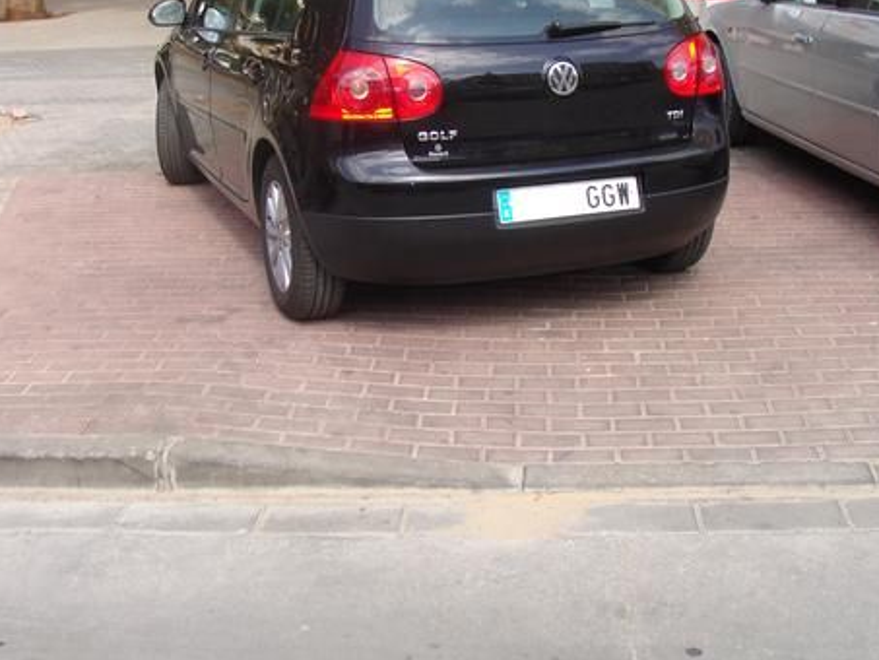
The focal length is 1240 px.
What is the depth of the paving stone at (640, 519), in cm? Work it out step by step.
Opposite edges: (585, 517), (695, 516)
Actual size ≈ 33.4 cm
Size in the image = sqrt((695 - 585)^2 + (517 - 516)^2) = 110 px
Distance from the camera = focal length * actual size / size in the image = 1240 * 33.4 / 110 = 376.5 cm
